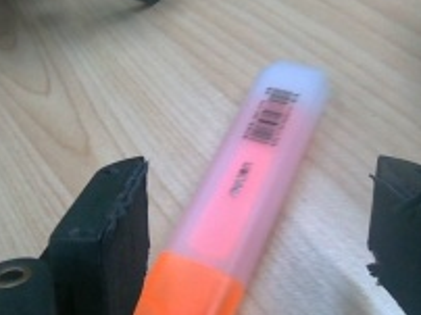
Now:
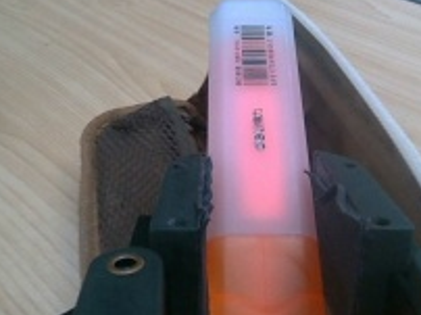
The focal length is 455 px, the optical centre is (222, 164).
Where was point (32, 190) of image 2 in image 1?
[350, 43]
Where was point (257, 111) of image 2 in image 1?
moved
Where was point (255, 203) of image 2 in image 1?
moved
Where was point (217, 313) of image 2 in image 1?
moved
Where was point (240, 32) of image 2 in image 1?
moved
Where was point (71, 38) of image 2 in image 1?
out of view
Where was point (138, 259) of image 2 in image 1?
on the gripper
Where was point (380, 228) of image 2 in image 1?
on the gripper
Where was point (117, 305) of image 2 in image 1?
on the gripper
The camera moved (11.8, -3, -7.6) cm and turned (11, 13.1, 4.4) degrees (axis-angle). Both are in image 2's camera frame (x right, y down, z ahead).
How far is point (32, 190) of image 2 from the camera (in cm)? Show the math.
In image 1: (350, 43)
Lens distortion: small
Corrected for the turn = (350, 43) rotated by (-11, -13.1, -4.4) degrees = (235, 131)
Parallax in x = 235 - 32 = 203 px
Pixels from centre = 235 - 222 = 13 px
Depth = (focal length · move right - pixels from centre · move ahead) / parallax = (455 · 11.8 - 13 · (-7.6)) / 203 = (5369 - (-98.8)) / 203 = 5467.8 / 203 = 26.9 cm
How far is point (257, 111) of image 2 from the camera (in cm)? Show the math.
In image 1: it moved, so can't triangulate
Depth by eye ≈ 11.3 cm
